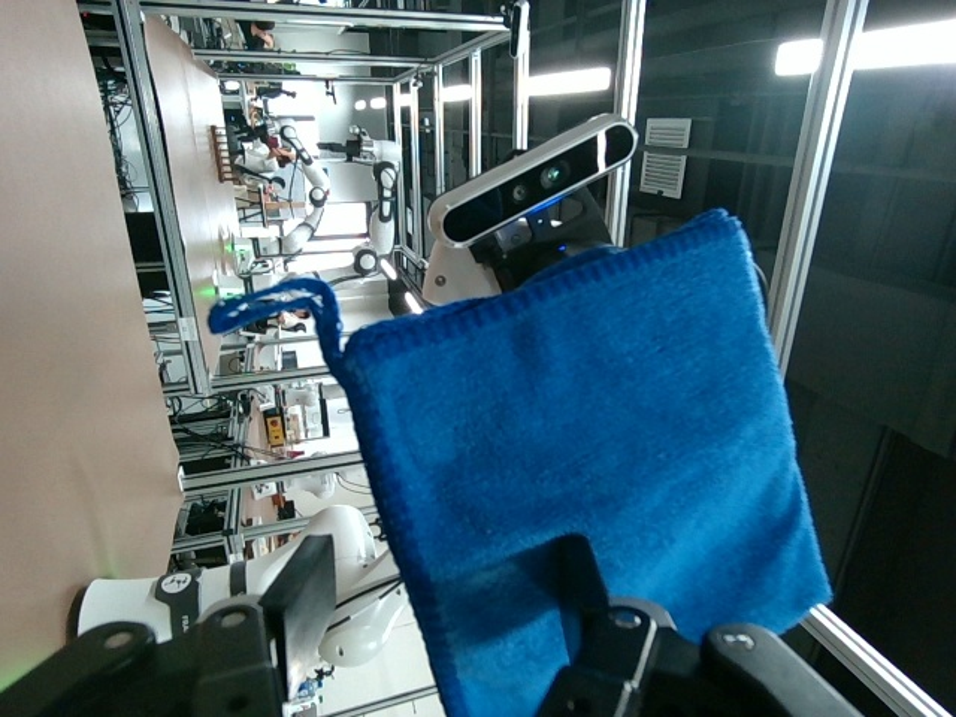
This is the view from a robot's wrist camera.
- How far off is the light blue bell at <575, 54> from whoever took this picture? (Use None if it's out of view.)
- None
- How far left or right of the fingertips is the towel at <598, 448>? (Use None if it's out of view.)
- 4 centimetres to the right.
